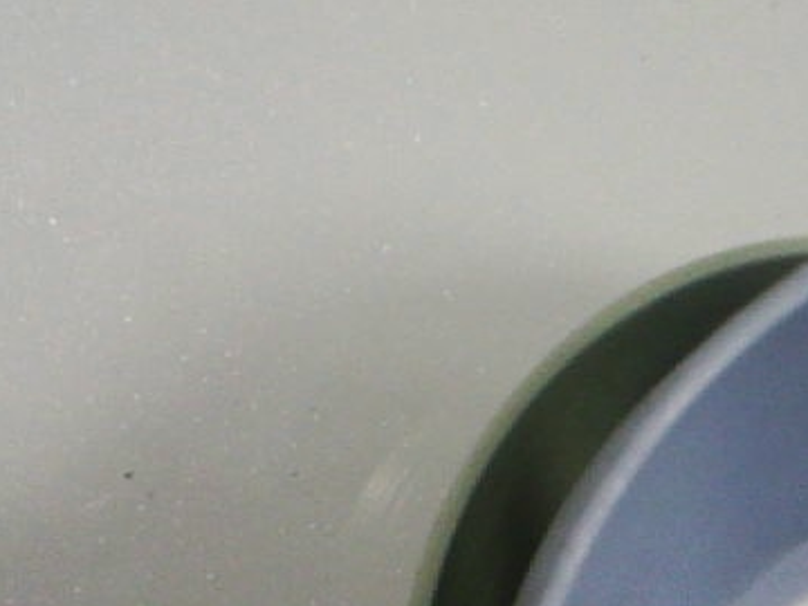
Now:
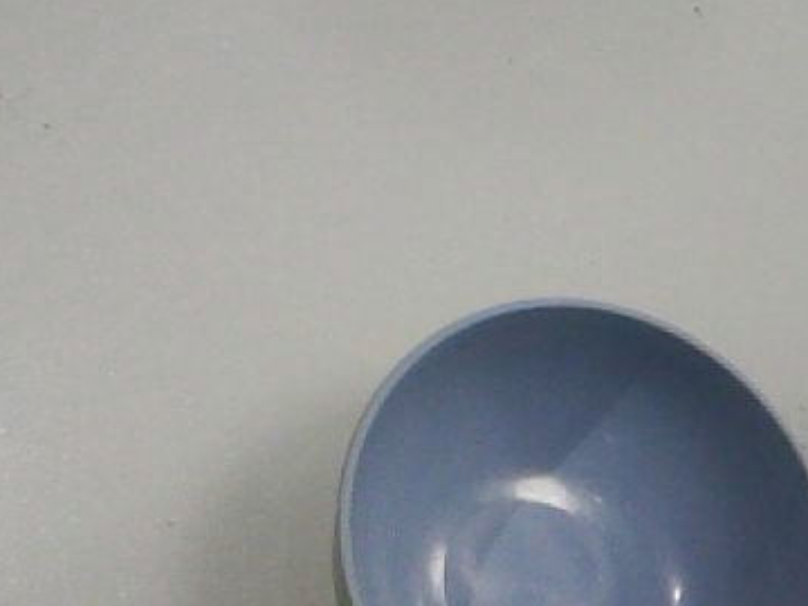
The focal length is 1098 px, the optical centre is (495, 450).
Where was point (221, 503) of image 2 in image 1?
[227, 451]
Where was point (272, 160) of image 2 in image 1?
out of view
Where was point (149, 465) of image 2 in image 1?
[105, 359]
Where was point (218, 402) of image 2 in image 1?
[245, 259]
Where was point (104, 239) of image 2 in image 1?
out of view
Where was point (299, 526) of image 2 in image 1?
[359, 512]
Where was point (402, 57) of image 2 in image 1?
out of view
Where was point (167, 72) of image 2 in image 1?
out of view
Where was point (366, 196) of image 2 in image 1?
out of view
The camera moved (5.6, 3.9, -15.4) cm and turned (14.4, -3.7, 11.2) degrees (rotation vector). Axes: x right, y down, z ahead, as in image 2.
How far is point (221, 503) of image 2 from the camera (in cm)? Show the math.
In image 1: (227, 451)
Lens distortion: small
Without the rotation = (227, 451) rotated by (-14.4, 3.7, -11.2) degrees = (325, 777)
Parallax in y = 777 - 503 = 274 px
Pixels from centre = 777 - 450 = 327 px
Depth = (focal length * move down - pixels from centre * move ahead) / parallax = (1098 * 3.9 - 327 * (-15.4)) / 274 = (4282.2 - (-5035.8)) / 274 = 9318 / 274 = 34.0 cm
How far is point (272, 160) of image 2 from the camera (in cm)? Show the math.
In image 1: out of view, so can't triangulate
Depth ~ 38.6 cm
